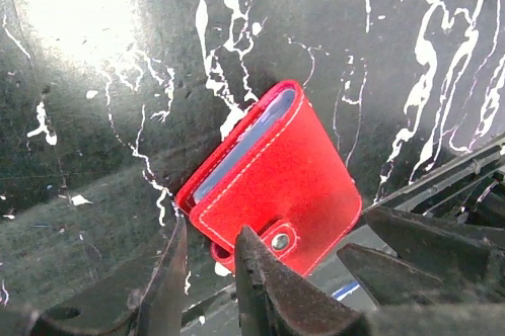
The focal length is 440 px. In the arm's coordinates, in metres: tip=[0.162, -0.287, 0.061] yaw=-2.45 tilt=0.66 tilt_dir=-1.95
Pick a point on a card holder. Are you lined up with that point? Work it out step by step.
Card holder: at (271, 184)
Spot straight below the gripper: (145, 171)
Gap right in the picture ≈ 0.053 m
Gap up in the picture ≈ -0.016 m
Picture right, in the arm's axes = (cos(yaw), sin(yaw)) = (cos(-2.45), sin(-2.45)) = (-0.770, -0.638)
Picture up, in the arm's axes = (-sin(yaw), cos(yaw)) = (0.638, -0.770)
Move = gap right · picture right + gap up · picture up = 0.053 · (-0.770, -0.638) + (-0.016) · (0.638, -0.770) = (-0.051, -0.021) m
New position = tip + move = (0.162, -0.287) + (-0.051, -0.021) = (0.111, -0.308) m
Length of the move = √((-0.051)² + (-0.021)²) = 0.055 m
Lined up (within 0.02 m)? 0.055 ≥ 0.02, so no
